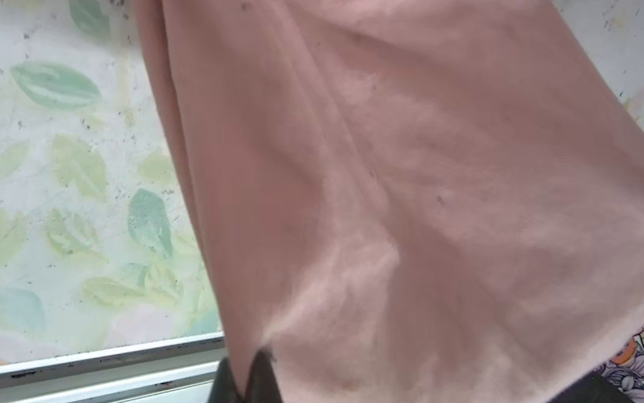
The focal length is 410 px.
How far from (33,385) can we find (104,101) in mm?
180

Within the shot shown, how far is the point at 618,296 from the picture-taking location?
0.653 ft

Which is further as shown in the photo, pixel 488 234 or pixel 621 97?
pixel 621 97

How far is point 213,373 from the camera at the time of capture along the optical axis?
1.039 feet

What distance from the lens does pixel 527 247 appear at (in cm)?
19.0

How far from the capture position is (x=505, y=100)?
21.8 centimetres

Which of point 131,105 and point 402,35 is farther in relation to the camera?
point 402,35

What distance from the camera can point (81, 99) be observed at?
0.559 feet

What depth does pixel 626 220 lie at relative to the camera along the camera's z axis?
0.205 meters

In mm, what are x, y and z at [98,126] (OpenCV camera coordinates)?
(-108, -34, 181)

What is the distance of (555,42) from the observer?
249 mm

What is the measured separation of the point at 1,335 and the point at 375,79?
22.8cm

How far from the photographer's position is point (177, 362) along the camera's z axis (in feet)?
0.940

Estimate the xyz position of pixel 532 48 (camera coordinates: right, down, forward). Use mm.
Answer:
(111, -79, 240)

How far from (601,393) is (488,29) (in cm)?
37.7

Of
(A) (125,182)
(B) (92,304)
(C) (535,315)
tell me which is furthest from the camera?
(B) (92,304)

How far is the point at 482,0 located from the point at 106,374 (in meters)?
0.306

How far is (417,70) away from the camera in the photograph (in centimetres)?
20.7

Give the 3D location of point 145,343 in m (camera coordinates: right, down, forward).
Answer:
(-0.115, 0.085, 0.261)

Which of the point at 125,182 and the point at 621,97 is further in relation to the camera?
the point at 621,97

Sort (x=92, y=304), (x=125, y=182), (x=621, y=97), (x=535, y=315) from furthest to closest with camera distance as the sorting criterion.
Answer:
(x=621, y=97), (x=92, y=304), (x=125, y=182), (x=535, y=315)

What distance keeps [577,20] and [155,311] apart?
15.86 inches
